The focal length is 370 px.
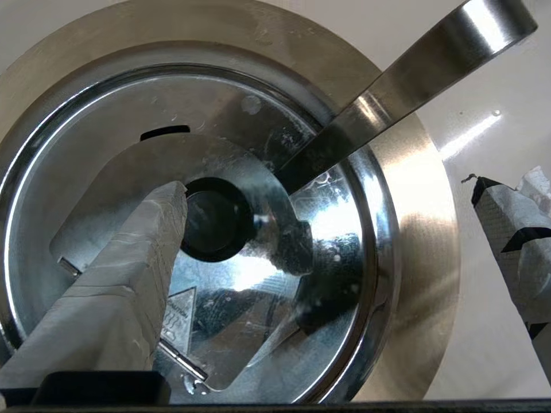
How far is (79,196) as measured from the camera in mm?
211

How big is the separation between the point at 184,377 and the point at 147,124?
14.0 centimetres

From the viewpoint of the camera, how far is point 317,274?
19.4cm

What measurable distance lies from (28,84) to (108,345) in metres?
0.195

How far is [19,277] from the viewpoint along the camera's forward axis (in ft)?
0.709

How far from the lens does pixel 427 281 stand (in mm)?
191

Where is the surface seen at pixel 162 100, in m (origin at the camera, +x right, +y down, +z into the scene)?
(-0.061, -0.057, 0.205)

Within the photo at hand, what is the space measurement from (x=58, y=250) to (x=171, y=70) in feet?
0.385

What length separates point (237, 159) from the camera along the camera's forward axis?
19.6 cm

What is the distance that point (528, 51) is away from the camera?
0.183m

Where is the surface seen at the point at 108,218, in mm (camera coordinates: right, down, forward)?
(-91, 7, 209)

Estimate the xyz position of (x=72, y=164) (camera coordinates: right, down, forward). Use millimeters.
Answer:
(-111, -23, 211)

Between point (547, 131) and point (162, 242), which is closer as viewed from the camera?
point (162, 242)

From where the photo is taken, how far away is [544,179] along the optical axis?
0.184 m

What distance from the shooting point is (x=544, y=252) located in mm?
80

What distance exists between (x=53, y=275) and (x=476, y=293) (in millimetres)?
233

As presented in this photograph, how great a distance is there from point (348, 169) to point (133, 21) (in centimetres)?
13.9

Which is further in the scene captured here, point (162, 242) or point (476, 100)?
point (476, 100)

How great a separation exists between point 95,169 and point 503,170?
21.9 cm

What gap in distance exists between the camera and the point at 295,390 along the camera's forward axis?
198mm

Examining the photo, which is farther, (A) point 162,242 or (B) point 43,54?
(B) point 43,54
